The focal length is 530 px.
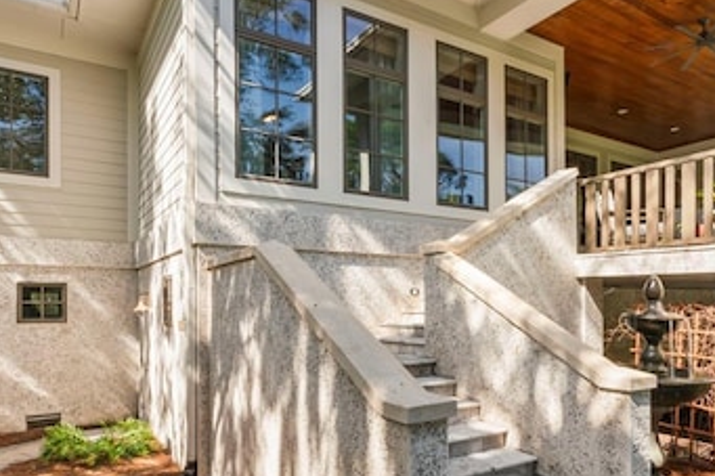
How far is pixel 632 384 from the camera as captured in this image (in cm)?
295

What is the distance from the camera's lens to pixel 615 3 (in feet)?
21.6

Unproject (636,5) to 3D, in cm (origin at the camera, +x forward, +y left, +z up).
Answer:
(660, -352, 287)

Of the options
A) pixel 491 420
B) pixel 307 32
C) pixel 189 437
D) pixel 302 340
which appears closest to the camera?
pixel 302 340

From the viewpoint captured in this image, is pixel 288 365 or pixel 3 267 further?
pixel 3 267

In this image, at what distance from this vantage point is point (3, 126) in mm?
7581

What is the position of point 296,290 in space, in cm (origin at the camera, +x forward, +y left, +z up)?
(337, 36, -35)

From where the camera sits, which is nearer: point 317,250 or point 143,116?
point 317,250

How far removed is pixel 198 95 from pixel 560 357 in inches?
156

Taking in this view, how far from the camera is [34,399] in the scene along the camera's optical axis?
7135 millimetres

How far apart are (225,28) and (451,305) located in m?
3.39

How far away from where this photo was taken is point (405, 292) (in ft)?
19.7

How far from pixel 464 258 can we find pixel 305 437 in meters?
2.36

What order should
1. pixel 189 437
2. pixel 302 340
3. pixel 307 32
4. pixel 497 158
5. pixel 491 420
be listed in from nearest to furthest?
pixel 302 340 < pixel 491 420 < pixel 189 437 < pixel 307 32 < pixel 497 158

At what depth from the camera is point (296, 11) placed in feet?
19.4

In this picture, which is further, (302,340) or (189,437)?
(189,437)

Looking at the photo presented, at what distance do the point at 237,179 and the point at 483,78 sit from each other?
3682 mm

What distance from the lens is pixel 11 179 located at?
7.48 metres

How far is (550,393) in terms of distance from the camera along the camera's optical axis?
3497 millimetres

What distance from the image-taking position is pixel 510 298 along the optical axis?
3.95m

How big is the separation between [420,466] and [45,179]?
23.3ft

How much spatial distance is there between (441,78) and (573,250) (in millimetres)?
2735

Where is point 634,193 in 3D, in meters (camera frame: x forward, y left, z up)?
(5.40, -2.97, 0.46)
